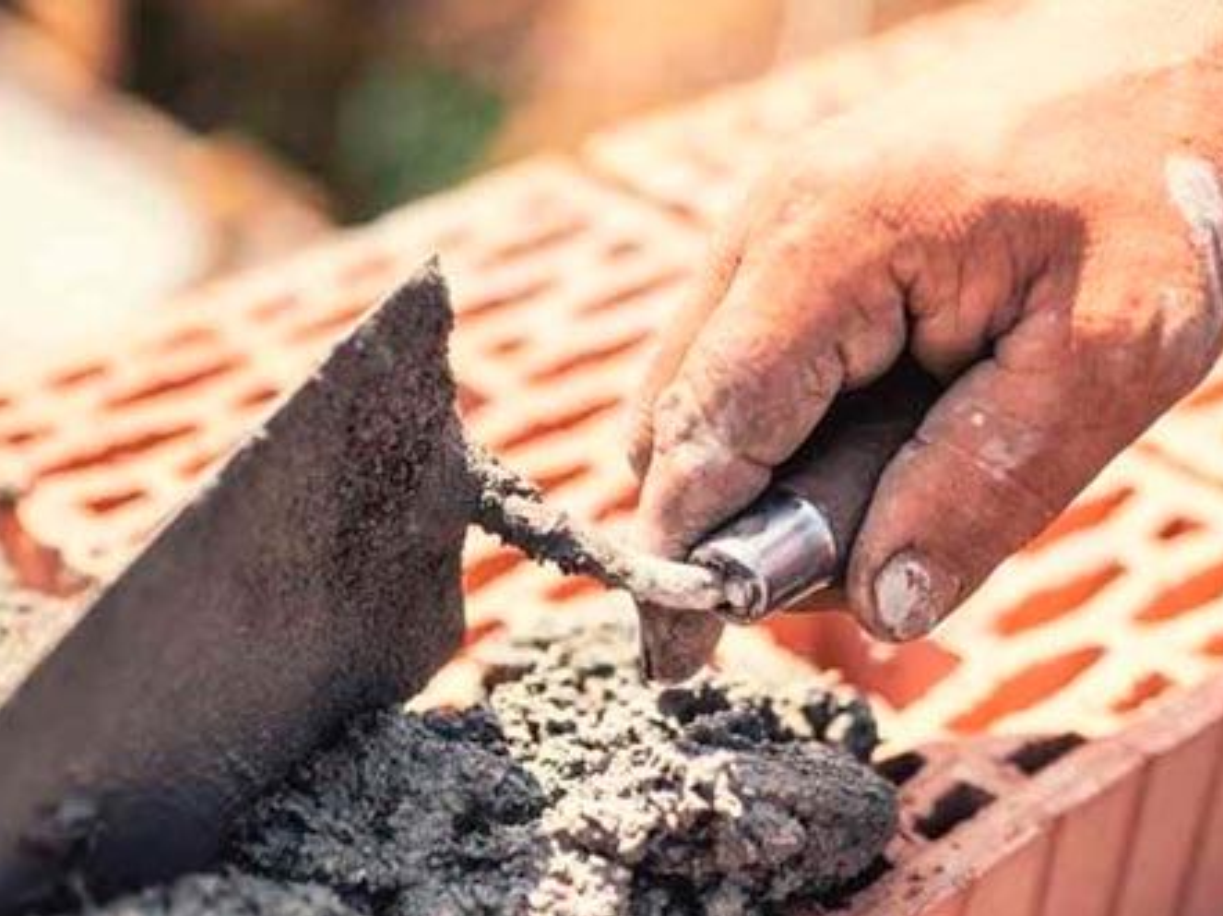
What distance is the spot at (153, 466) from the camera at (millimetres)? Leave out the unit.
816
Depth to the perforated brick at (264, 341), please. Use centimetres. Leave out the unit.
87.6
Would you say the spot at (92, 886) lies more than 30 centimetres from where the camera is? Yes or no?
Yes
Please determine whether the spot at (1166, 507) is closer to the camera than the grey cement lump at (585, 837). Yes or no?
No
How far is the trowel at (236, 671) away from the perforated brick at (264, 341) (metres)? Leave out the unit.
0.260
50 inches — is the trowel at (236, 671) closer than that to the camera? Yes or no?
Yes
